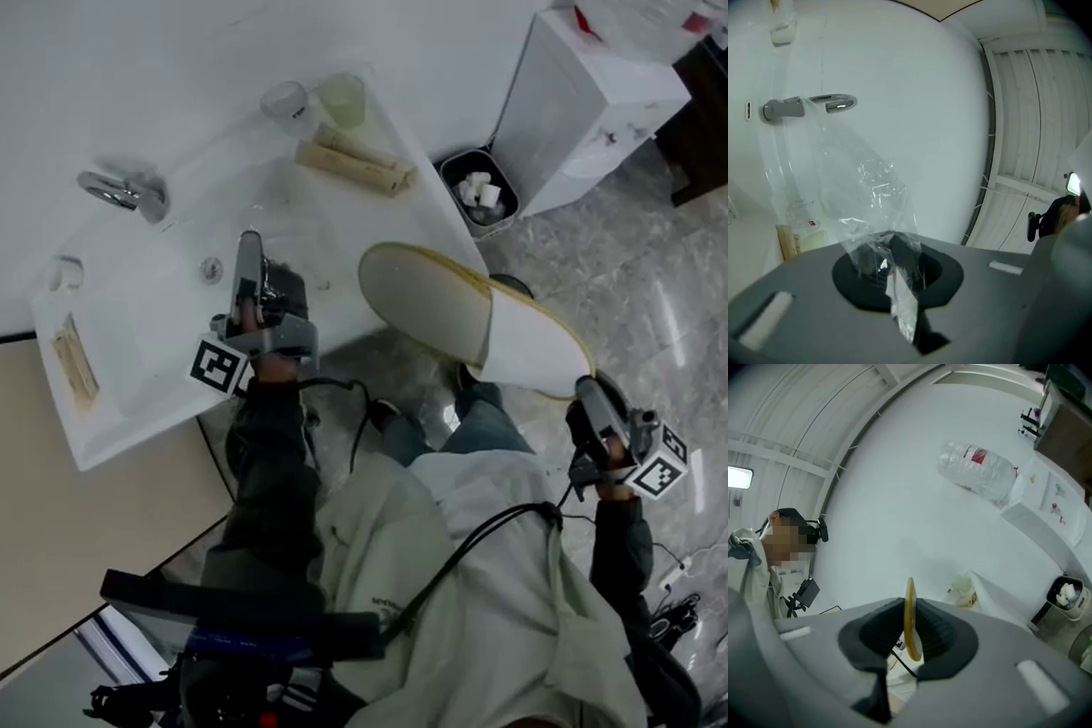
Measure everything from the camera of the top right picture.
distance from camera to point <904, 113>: 17.0in
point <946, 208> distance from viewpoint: 37.0in
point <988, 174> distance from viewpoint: 56.2in
